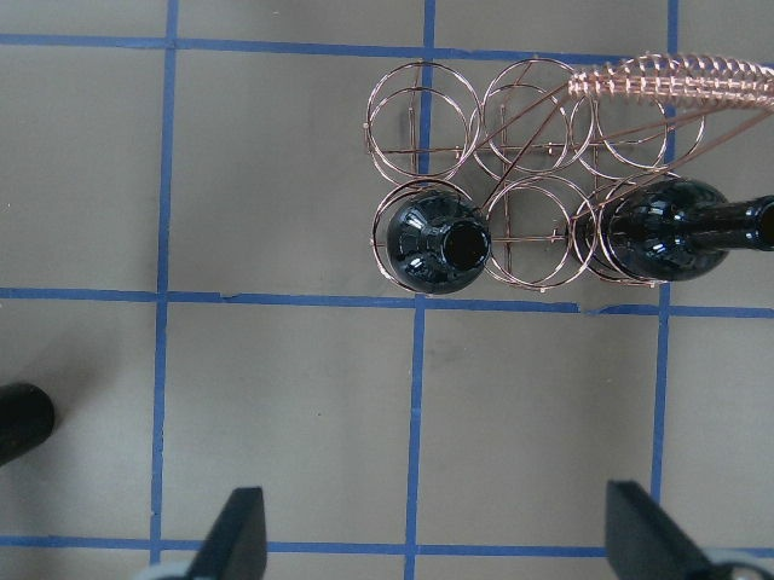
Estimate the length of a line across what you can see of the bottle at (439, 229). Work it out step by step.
Physical size ≈ 7.0 cm
Edges: (439, 190), (439, 293)
Size in the image = 293 - 190 = 103 px
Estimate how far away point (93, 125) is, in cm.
52.2
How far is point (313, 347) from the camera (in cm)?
53.3
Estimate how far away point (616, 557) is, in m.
0.14
